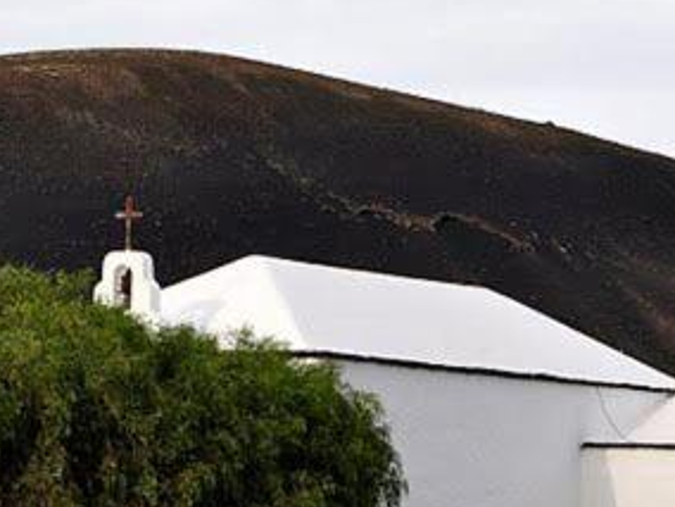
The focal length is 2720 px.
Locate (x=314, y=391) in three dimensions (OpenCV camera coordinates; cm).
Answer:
(-25, 152, 2986)

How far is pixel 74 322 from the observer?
95.2 feet

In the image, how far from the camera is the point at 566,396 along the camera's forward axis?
133 feet

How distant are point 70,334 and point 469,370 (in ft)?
33.8

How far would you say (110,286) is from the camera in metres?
36.3

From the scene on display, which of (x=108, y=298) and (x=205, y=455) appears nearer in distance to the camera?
(x=205, y=455)

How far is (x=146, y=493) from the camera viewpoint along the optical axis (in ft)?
90.3

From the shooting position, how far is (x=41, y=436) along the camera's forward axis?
27.5 meters

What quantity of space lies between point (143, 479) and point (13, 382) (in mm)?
1668

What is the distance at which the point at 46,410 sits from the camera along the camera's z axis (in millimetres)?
27501

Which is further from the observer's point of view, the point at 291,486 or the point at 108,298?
the point at 108,298

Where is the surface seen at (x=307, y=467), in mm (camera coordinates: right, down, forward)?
(-320, 2310, 29308)

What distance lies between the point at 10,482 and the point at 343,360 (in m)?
8.49

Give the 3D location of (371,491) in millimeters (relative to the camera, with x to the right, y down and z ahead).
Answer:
(381, 2626, 29988)

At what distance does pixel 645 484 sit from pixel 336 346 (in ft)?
22.1

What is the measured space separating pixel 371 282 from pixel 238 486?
12.7 metres

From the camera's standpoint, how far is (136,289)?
1417 inches

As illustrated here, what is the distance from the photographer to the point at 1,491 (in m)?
27.3

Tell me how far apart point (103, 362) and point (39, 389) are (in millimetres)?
779

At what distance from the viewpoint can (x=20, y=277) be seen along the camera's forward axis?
3109cm
